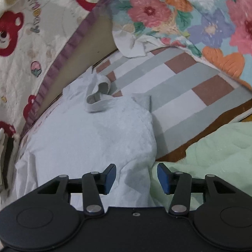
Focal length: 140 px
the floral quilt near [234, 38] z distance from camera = 0.186 m.
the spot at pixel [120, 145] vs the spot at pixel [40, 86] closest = The spot at pixel [120, 145].
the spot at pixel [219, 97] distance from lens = 0.198 m.
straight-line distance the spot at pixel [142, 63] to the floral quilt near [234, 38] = 0.260 m.
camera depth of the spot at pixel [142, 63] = 0.383 m.
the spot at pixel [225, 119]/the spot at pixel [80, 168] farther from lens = The spot at pixel [80, 168].
